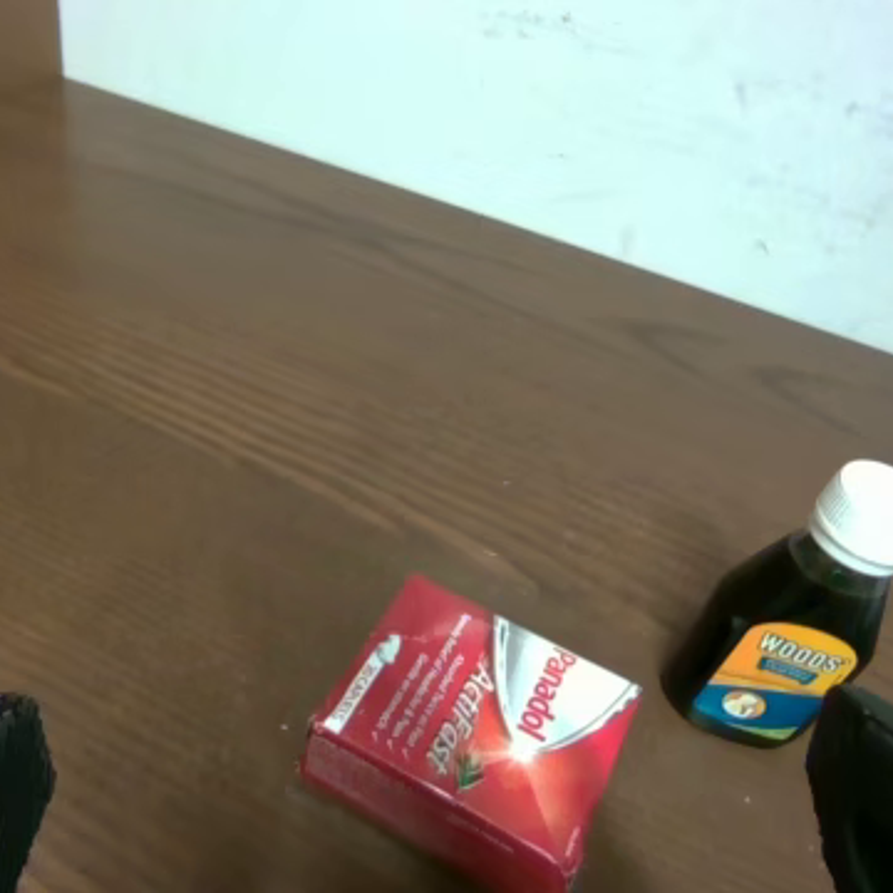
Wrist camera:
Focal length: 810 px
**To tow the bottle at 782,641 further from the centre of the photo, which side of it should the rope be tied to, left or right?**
Right.

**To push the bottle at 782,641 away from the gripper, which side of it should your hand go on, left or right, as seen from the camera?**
Left.

